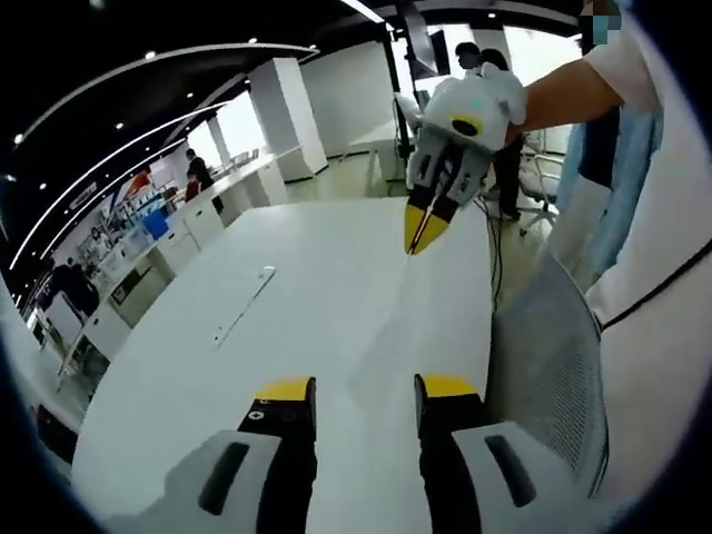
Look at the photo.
distance camera to the white table @ (x=334, y=278) - 57.5 centimetres.
the thin pale strip @ (x=245, y=306) depth (from camera) - 56.8 centimetres.
further back: the spot at (x=260, y=204) or the spot at (x=554, y=333) - The spot at (x=260, y=204).
measured depth of the spot at (x=330, y=77) - 351.7 centimetres.
the spot at (x=457, y=179) depth (from camera) - 20.6 centimetres.
